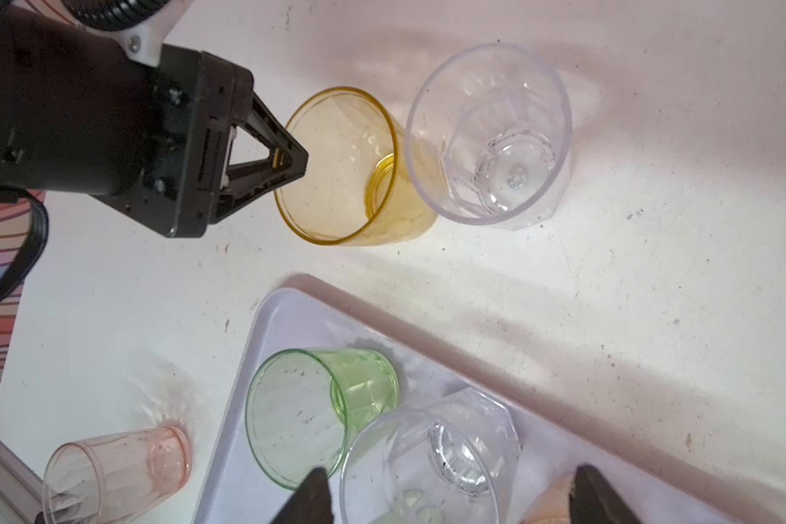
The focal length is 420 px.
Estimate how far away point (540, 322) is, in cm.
27.7
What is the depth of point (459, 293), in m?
0.299
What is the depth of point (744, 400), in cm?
23.4
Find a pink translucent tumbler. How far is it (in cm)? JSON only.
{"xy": [107, 477], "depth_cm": 32.4}
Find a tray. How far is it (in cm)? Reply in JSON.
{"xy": [240, 503], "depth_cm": 34.7}
